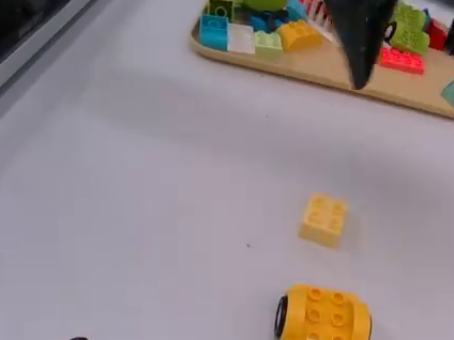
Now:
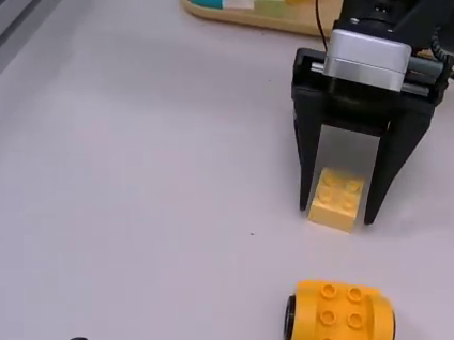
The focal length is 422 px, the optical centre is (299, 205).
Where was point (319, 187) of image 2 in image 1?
[309, 210]
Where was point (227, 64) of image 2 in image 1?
[229, 99]
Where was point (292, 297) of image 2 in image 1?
[284, 297]
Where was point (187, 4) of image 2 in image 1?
[196, 45]
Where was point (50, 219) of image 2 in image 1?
[69, 222]
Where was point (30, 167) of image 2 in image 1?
[51, 176]
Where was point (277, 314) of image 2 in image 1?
[268, 314]
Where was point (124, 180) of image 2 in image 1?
[136, 192]
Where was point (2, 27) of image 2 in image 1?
[32, 53]
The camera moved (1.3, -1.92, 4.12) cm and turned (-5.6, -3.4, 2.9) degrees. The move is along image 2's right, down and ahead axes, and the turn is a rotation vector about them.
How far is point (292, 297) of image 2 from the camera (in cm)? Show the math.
Same point in image 1: (284, 297)
Lens distortion: small
Corrected for the turn = (284, 297) rotated by (5.6, 3.4, -2.9) degrees = (313, 255)
Parallax in y = 255 - 297 = -42 px
Pixels from centre = 255 - 205 = 50 px
Depth = (focal length * move down - pixels from centre * move ahead) / parallax = (422 * (-1.92) - 50 * 4.12) / (-42) = (-810.24 - 206) / (-42) = -1016.24 / (-42) = 24.2 cm
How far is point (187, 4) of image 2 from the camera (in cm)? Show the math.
Same point in image 1: (196, 45)
Lens distortion: small
Corrected for the turn = (196, 45) rotated by (5.6, 3.4, -2.9) degrees = (209, 3)
Parallax in x = 209 - 187 = 22 px
Pixels from centre = 209 - 299 = -90 px
Depth = (focal length * move right - pixels from centre * move ahead) / parallax = (422 * 1.3 - (-90) * 4.12) / 22 = (548.6 - (-370.8)) / 22 = 919.4 / 22 = 41.8 cm
